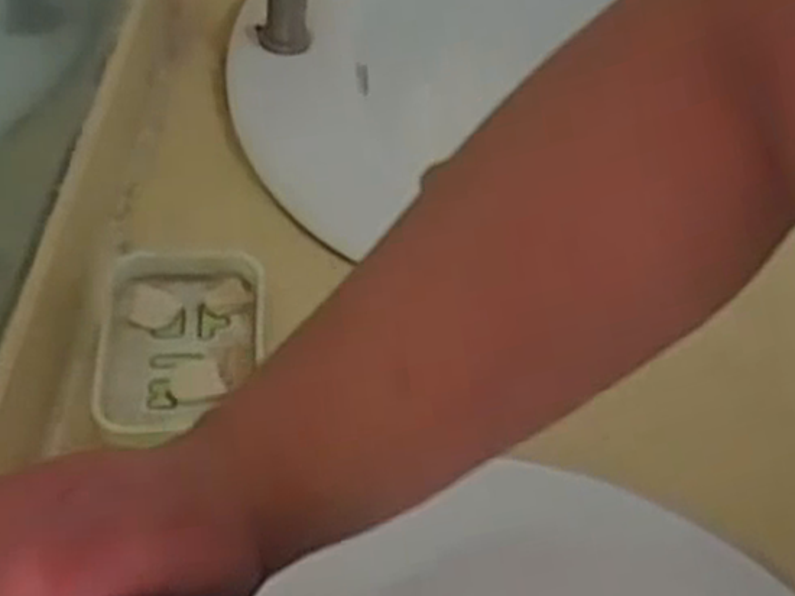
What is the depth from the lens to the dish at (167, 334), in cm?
69.2
